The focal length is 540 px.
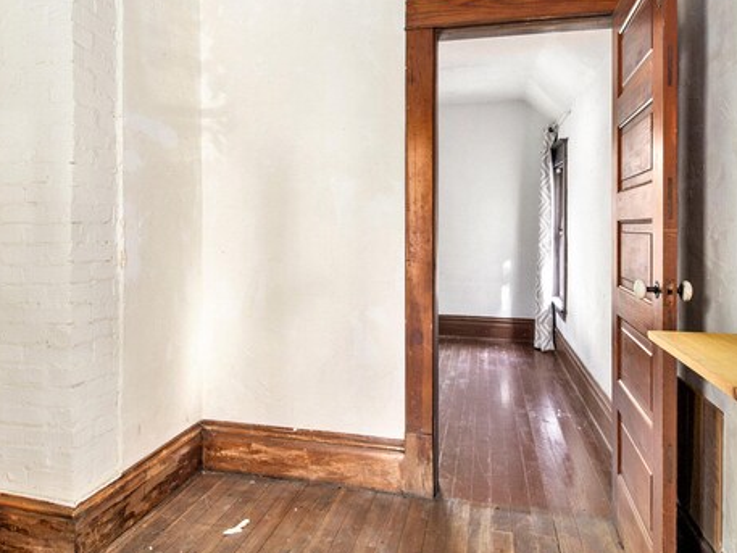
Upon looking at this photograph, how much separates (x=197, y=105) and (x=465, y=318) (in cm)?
396

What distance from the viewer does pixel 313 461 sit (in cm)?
258

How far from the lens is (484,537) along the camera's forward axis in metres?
2.16

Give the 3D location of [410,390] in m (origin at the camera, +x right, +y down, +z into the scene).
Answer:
(0.18, 0.51, 2.46)

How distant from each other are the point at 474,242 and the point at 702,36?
13.4 ft

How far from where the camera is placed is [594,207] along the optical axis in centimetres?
365

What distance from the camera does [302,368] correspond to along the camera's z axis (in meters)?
2.60

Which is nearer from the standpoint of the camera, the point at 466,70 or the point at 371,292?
the point at 371,292

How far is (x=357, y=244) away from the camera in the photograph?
2.49 m

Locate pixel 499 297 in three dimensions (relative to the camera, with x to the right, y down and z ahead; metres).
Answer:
(1.36, 0.21, 5.75)

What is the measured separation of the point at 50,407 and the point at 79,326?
0.30 m

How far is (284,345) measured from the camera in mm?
2615

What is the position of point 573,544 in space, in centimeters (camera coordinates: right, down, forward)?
(76, 99, 212)

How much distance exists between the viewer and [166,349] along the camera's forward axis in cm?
241

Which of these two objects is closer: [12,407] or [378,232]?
[12,407]

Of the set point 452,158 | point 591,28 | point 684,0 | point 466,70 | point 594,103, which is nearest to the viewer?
point 684,0

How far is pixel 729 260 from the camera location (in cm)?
164

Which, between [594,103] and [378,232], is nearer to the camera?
[378,232]

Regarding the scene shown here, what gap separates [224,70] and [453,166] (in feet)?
11.9

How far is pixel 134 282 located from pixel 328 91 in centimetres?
121

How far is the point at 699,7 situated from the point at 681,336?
114 cm

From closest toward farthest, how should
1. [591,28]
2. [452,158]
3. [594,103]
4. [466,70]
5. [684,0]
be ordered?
1. [684,0]
2. [591,28]
3. [594,103]
4. [466,70]
5. [452,158]

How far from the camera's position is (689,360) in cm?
123
